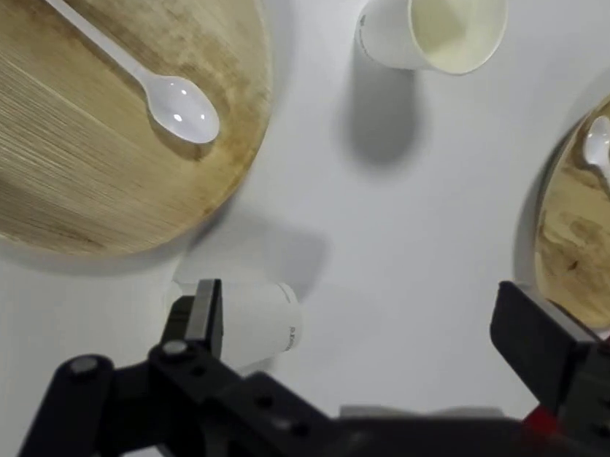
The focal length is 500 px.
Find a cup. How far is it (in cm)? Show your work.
Pixel: (434, 20)
Opposite edges: (358, 24), (506, 24)
Size in the image = 506 - 358 = 148 px
Real size: about 10.3 cm
Distance from the camera = focal length * real size / size in the image = 500 * 10.3 / 148 = 34.8 cm
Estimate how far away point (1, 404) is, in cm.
37.1
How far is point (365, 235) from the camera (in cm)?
43.9
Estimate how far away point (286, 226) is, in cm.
41.3
